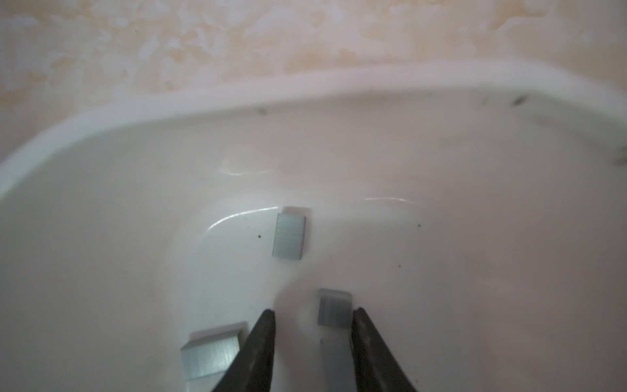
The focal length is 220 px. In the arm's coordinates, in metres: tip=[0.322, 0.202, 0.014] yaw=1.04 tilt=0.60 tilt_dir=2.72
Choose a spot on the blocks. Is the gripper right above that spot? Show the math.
Blocks: pixel (333, 309)
Where the gripper would land: (309, 318)
Gap right in the picture ~ 0.010 m
Gap up in the picture ~ 0.004 m
Picture right, in the arm's axes = (cos(yaw), sin(yaw)) = (cos(1.04), sin(1.04)) = (0.506, 0.862)
Picture up, in the arm's axes = (-sin(yaw), cos(yaw)) = (-0.862, 0.506)
Move = gap right * picture right + gap up * picture up = 0.010 * (0.506, 0.862) + 0.004 * (-0.862, 0.506) = (0.002, 0.011) m
New position = tip + move = (0.322, 0.202) + (0.002, 0.011) = (0.324, 0.213) m
Length of the move = sqrt(0.002**2 + 0.011**2) = 0.011 m
Lined up (within 0.02 m)? 0.011 < 0.02, so yes
